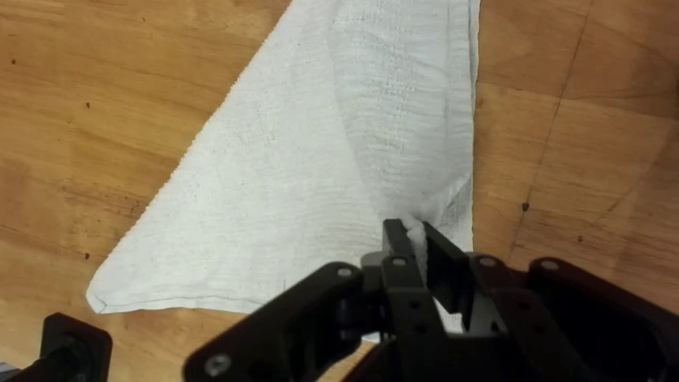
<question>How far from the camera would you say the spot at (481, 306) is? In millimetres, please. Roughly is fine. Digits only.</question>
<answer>102</answer>
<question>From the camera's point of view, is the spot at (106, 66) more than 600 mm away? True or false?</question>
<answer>False.</answer>
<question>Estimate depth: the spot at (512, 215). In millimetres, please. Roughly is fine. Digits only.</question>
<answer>287</answer>
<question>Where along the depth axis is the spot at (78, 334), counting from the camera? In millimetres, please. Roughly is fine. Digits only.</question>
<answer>377</answer>
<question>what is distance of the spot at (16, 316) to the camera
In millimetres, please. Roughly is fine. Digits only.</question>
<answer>404</answer>
